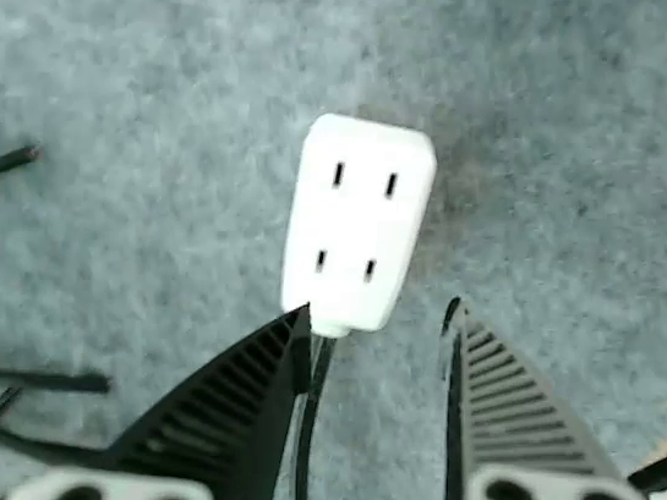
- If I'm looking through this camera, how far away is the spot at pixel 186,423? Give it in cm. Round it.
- That's 9 cm.
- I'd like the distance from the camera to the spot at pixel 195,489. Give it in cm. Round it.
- Depth: 7 cm.
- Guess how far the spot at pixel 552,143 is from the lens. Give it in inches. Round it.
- Maybe 5 in.
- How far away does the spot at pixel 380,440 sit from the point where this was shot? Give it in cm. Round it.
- Roughly 18 cm from the viewpoint.
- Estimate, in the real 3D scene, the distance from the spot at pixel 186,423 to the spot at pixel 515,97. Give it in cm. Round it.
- Approximately 10 cm.
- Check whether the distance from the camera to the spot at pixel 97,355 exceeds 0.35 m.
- no
